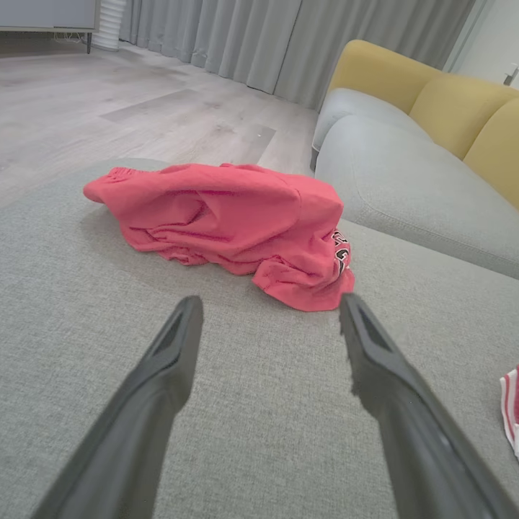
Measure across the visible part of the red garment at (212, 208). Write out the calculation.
True size ≈ 23.4 cm
Edges: (110, 171), (349, 259)
Size in pixels = √((349 - 110)² + (259 - 171)²) = 255 px
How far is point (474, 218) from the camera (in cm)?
75.3
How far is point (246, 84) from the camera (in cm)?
349.9
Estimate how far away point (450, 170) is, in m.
1.095
